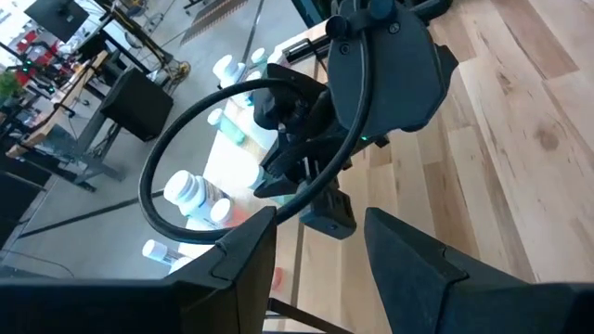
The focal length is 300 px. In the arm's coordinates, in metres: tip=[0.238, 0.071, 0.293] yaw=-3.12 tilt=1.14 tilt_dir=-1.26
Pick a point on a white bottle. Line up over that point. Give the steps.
White bottle: at (190, 191)
Spot straight below the gripper: below the image
Gap right in the image ≈ -0.210 m
Gap up in the image ≈ 0.148 m
Image right, in the arm's axes = (cos(yaw), sin(yaw)) = (cos(-3.12), sin(-3.12)) = (-1.000, -0.022)
Image up, in the arm's axes = (-sin(yaw), cos(yaw)) = (0.022, -1.000)
Move = gap right × image right + gap up × image up = -0.210 × (-1.000, -0.022) + 0.148 × (0.022, -1.000) = (0.213, -0.143) m
Goal = tip + move = (0.238, 0.071) + (0.213, -0.143) = (0.451, -0.072) m
Length of the move = √(0.213² + (-0.143)²) = 0.257 m
Lined up already (within 0.02 m)? 0.257 ≥ 0.02, so no
